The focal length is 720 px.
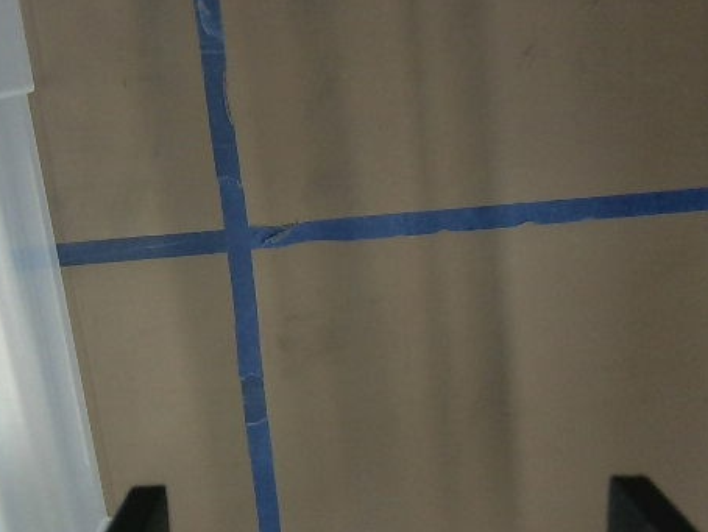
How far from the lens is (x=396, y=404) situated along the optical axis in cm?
32.6

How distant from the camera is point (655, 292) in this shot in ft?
1.035

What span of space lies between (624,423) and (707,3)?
182 mm

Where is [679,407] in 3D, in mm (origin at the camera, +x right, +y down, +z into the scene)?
(146, 64, 331)

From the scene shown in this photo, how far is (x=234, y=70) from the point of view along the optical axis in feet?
0.926

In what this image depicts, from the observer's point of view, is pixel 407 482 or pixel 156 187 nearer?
pixel 156 187

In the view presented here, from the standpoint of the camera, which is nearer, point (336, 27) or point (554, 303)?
point (336, 27)

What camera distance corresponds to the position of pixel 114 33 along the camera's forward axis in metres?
0.276

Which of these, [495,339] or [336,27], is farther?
[495,339]

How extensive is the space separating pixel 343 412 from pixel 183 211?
11.4cm

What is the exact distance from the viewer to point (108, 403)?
1.048 ft

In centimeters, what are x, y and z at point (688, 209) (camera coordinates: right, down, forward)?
(14.1, -2.4, 30.6)

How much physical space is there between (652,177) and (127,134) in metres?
0.217

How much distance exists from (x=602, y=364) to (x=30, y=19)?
0.278 metres

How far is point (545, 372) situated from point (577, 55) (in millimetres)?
136

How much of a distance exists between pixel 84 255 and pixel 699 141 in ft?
0.852

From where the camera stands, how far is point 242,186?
0.295 m

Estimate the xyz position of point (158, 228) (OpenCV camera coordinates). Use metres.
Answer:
(-0.082, -0.016, 0.299)

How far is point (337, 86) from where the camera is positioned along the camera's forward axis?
28.6 cm

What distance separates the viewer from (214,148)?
0.953ft

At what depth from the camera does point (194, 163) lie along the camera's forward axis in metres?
0.292
